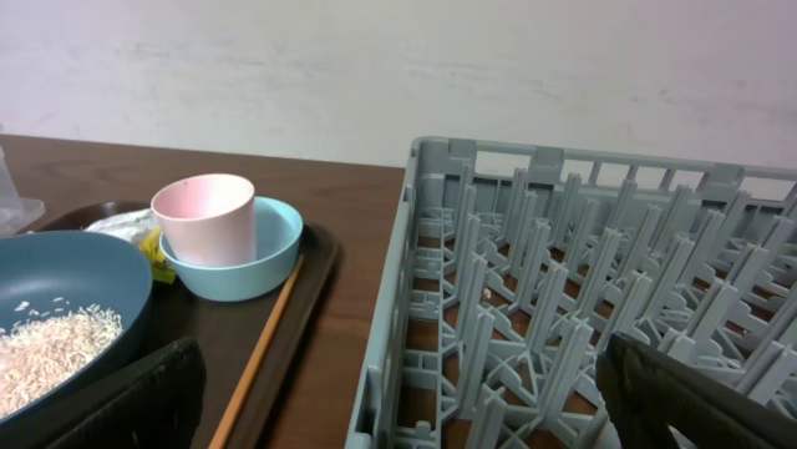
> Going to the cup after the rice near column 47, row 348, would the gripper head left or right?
Right
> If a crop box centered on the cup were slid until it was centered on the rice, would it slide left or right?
Left
